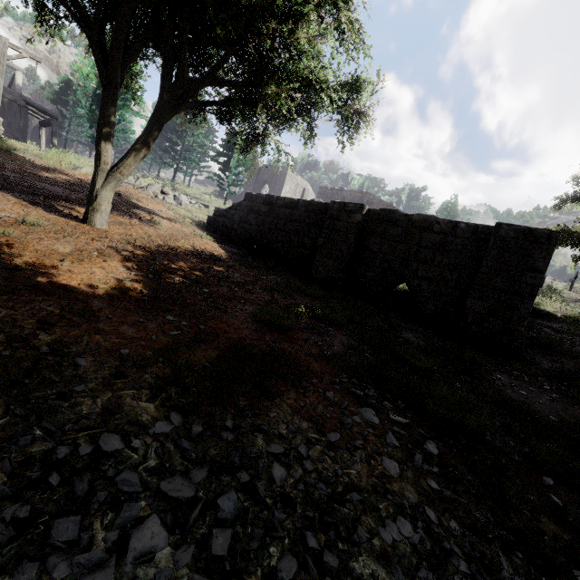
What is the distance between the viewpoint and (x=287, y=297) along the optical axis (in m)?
7.41

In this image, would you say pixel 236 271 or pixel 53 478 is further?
pixel 236 271

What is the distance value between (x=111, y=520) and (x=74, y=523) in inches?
7.5

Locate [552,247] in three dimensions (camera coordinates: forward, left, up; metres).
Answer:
(6.77, -6.13, 0.98)

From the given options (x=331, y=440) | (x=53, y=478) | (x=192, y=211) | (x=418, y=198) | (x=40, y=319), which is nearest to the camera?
(x=53, y=478)

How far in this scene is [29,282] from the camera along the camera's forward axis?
3910 mm

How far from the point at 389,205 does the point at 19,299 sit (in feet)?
99.5

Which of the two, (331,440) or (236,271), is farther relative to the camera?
(236,271)

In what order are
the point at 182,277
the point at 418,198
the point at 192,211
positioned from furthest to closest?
the point at 418,198 > the point at 192,211 > the point at 182,277

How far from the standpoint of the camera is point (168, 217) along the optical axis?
11711mm

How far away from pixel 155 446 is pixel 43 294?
2.79 m

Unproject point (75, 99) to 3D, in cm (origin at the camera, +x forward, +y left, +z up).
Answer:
(3306, 2444, 2175)

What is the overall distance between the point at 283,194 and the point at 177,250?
30.8m

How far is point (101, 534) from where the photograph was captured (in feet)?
5.56

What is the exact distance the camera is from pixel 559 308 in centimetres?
1304

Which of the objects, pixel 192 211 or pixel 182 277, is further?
pixel 192 211

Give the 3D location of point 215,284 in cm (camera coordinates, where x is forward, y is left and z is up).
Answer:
(681, 176, 14)

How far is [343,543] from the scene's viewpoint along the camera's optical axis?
80.1 inches

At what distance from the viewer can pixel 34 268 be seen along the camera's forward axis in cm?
428

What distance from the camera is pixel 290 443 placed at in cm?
279

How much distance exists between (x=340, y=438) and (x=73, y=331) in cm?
324

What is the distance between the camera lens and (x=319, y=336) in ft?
18.3

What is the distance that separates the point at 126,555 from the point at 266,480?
1021 millimetres
